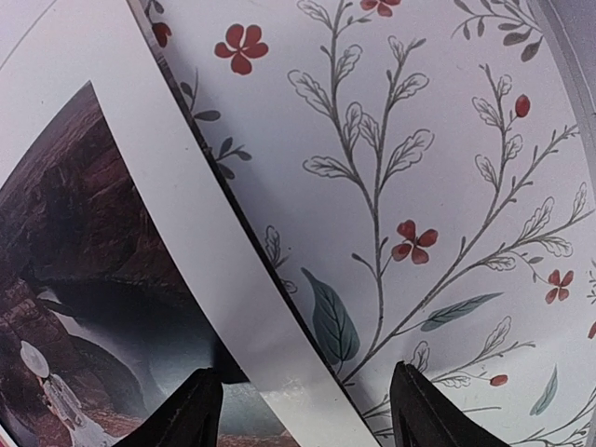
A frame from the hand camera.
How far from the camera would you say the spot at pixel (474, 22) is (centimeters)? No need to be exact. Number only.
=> 8
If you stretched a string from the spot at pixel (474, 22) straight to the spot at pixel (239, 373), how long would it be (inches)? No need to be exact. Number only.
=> 6
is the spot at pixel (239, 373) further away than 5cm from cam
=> Yes.
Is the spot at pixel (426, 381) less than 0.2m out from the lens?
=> Yes.
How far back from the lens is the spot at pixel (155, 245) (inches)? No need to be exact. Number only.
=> 4
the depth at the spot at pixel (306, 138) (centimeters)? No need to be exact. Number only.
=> 9
